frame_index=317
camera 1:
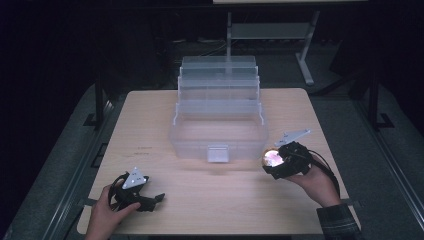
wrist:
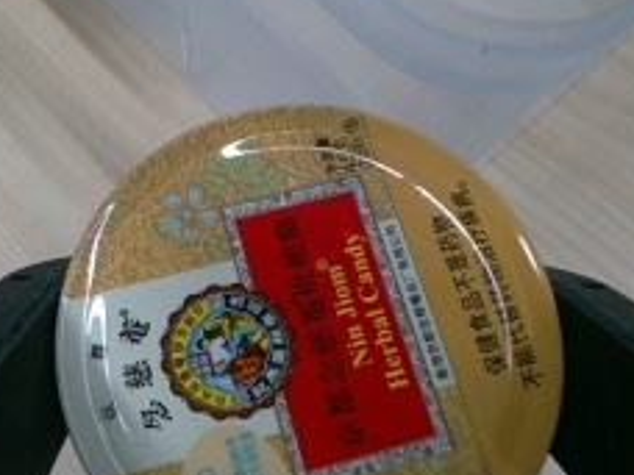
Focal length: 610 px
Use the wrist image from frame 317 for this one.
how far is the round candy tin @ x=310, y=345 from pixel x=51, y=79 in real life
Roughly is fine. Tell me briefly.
A straight line from pixel x=51, y=79 to the round candy tin @ x=310, y=345 would be 18cm long.
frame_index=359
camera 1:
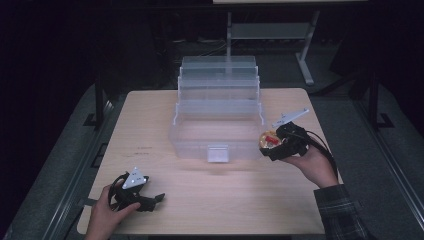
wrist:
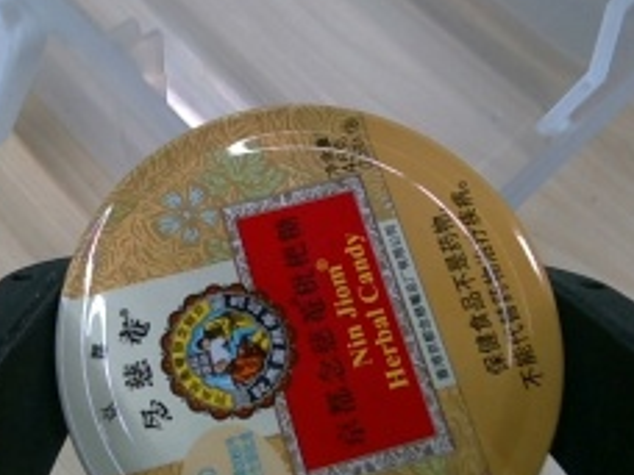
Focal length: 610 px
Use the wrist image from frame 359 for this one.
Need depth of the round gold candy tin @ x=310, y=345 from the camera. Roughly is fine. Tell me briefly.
The distance between the lens and the round gold candy tin @ x=310, y=345 is 7cm.
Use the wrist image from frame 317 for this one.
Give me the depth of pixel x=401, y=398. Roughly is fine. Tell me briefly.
The z-distance from the camera to pixel x=401, y=398 is 7cm.
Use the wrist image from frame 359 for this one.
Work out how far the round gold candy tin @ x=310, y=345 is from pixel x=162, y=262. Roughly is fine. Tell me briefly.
Between the round gold candy tin @ x=310, y=345 and pixel x=162, y=262, the distance is 2cm.
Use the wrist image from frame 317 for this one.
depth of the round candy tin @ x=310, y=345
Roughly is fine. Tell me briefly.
Measured from the camera, the round candy tin @ x=310, y=345 is 7cm away.
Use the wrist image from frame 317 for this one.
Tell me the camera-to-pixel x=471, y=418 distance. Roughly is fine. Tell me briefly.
The camera sees pixel x=471, y=418 at a depth of 7cm.
